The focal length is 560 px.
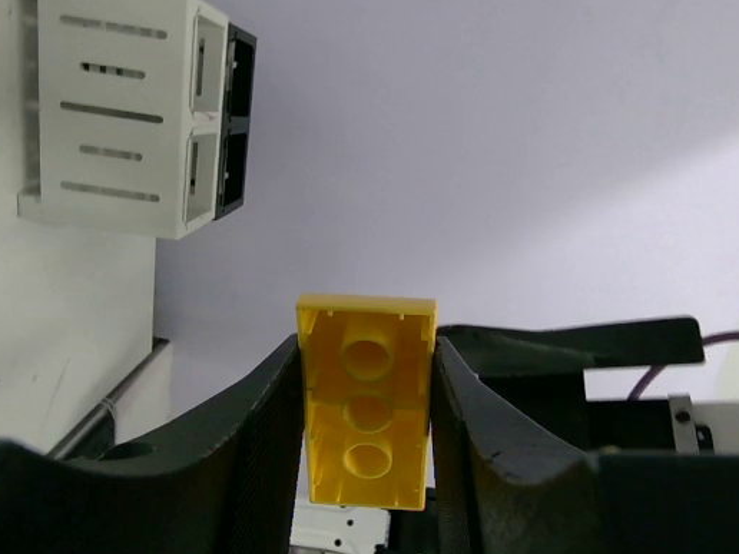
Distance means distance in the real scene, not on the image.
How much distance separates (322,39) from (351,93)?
76 mm

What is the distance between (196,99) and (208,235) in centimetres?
31.6

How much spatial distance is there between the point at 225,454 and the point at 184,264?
788 millimetres

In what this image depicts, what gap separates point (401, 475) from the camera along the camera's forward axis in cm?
14.5

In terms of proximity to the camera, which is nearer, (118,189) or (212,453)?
(212,453)

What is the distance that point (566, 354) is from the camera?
8.90 inches

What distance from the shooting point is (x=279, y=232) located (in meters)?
0.802

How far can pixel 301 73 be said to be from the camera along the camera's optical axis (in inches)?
28.93

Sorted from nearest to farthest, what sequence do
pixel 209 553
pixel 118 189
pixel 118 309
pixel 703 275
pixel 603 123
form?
pixel 209 553, pixel 118 189, pixel 118 309, pixel 603 123, pixel 703 275

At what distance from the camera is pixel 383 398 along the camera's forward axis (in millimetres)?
136

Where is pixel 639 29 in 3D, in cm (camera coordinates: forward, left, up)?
(70.0, -34.7, 31.8)

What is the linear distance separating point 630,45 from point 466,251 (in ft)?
1.126

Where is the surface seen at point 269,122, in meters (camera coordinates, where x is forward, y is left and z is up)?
(0.755, 0.133, 0.207)

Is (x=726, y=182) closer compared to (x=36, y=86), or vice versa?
(x=36, y=86)

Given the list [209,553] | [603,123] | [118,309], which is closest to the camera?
[209,553]

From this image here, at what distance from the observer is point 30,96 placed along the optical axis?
1.482 ft

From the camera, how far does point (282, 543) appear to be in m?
0.111

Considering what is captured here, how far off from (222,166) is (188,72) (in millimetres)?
138

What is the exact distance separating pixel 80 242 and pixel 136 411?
0.288 meters

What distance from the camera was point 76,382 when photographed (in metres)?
0.600

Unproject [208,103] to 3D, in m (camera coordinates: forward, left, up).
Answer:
(0.518, 0.148, 0.159)

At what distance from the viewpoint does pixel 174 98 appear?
43.2 centimetres
